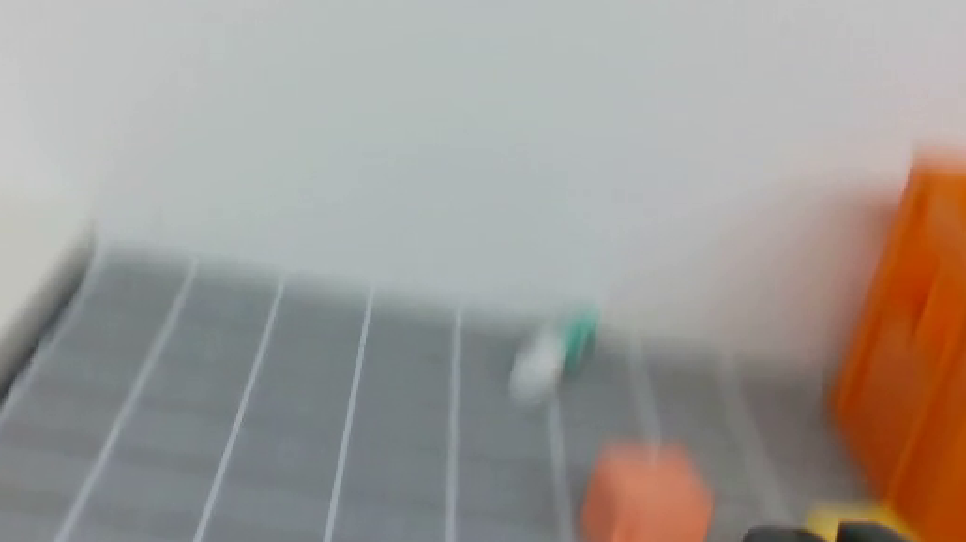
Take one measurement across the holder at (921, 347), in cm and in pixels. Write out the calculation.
Actual span ≈ 16.8 cm
Edge pixels: (908, 175), (908, 526)
Span in pixels = 526 − 175 = 351 px
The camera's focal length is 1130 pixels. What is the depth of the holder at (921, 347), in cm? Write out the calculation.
Depth = focal length × actual span ÷ span in pixels = 1130 × 16.8 ÷ 351 = 54.1 cm
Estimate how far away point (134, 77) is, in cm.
58.1
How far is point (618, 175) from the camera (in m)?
0.586
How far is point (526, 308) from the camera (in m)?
0.625
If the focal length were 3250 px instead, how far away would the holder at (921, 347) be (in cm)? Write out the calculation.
Depth = focal length × actual span ÷ span in pixels = 3250 × 16.8 ÷ 351 = 155.6 cm
